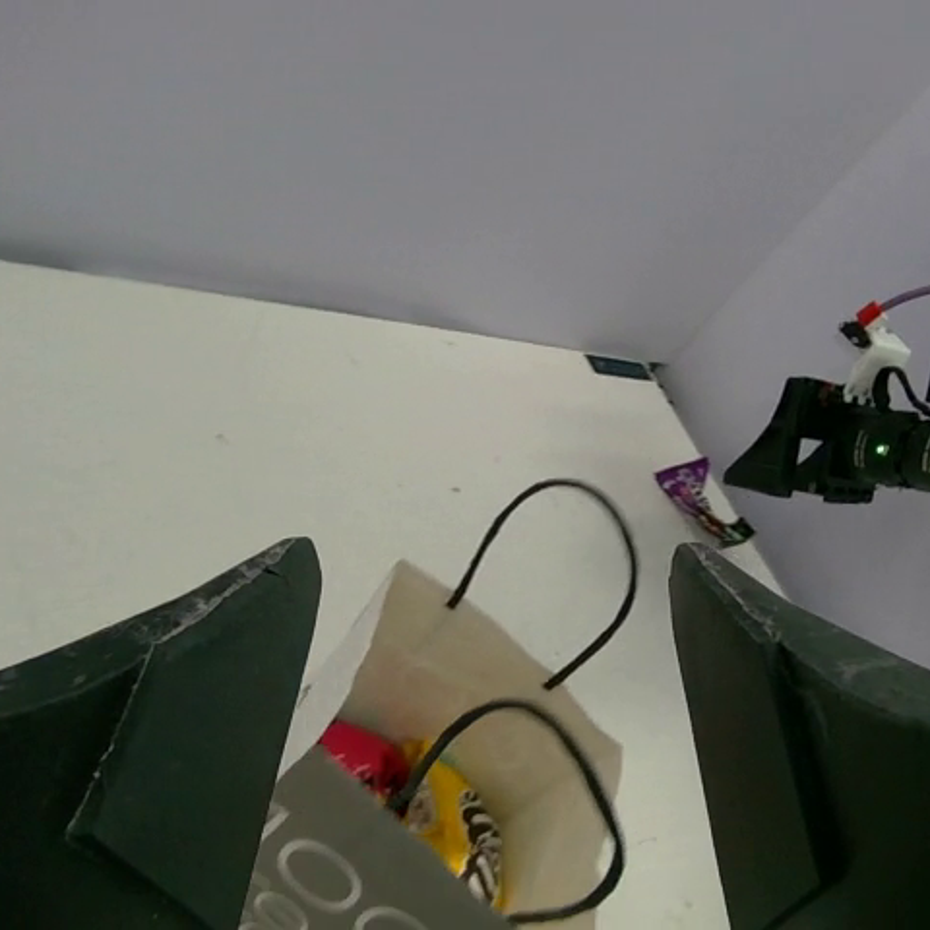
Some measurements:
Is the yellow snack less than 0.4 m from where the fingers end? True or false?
true
